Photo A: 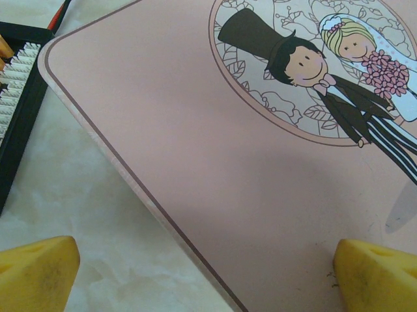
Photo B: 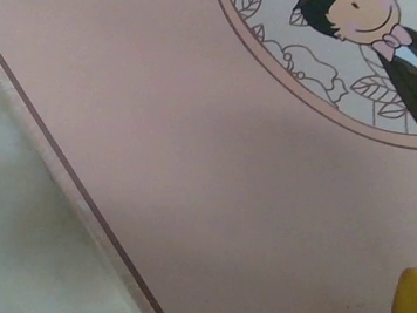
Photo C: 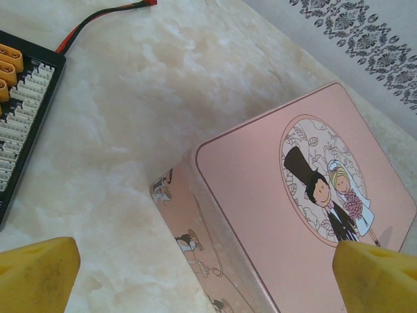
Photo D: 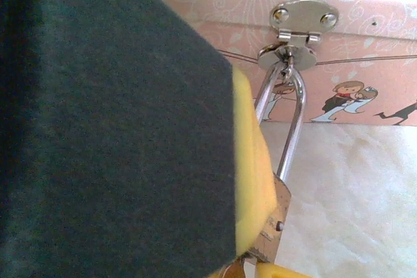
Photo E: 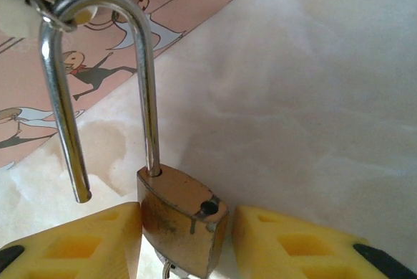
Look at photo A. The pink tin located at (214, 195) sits 0.021 metres from the gripper's fingertips.
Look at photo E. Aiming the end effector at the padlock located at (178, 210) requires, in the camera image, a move up.
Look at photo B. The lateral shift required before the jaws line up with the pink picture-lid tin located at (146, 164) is 0.007 metres to the left.
